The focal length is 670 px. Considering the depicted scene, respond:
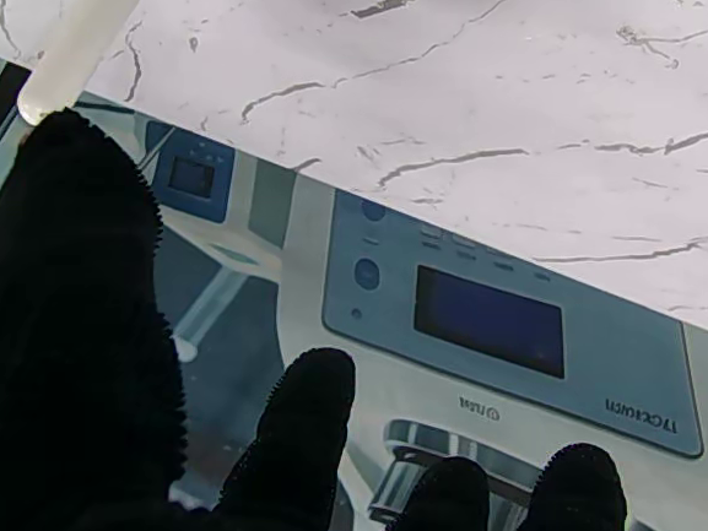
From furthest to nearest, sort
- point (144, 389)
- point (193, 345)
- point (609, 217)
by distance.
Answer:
point (193, 345) > point (609, 217) > point (144, 389)

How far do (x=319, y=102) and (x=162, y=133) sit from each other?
42.7cm

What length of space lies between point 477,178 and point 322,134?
3.58 inches

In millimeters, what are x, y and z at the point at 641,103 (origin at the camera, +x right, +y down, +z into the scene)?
(88, -49, 201)

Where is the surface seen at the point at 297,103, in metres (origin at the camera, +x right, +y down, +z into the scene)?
(-0.027, -0.079, 0.328)

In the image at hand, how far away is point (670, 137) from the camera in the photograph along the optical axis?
8.20 inches

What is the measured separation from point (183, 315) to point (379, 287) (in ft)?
0.576

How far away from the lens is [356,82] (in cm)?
28.0

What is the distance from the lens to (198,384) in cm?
56.5

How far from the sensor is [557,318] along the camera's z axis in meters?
0.554

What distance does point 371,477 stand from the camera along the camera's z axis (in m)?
0.518

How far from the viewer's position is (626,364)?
52.5 cm

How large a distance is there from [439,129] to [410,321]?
312 mm

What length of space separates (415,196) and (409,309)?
0.753 feet

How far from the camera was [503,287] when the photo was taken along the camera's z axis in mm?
574

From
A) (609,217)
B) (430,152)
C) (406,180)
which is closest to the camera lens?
(609,217)

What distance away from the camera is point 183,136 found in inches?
27.15

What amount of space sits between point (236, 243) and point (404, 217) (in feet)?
0.518

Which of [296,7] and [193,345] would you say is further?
[193,345]

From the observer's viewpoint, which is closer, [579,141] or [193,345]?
[579,141]

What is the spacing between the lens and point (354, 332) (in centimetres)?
57.6

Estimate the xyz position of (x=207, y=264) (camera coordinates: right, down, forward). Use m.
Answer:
(-0.134, -0.001, 0.622)
